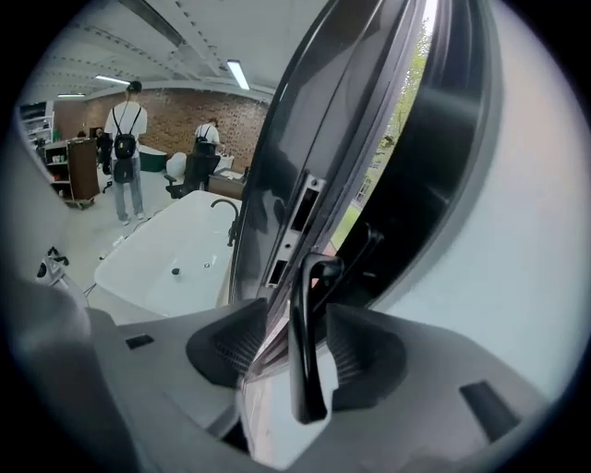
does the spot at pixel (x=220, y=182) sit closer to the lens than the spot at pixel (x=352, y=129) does no
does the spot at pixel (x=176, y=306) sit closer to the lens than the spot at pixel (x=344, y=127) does no
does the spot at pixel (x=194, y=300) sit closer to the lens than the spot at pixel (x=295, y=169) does no
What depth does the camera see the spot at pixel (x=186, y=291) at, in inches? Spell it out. twenty inches
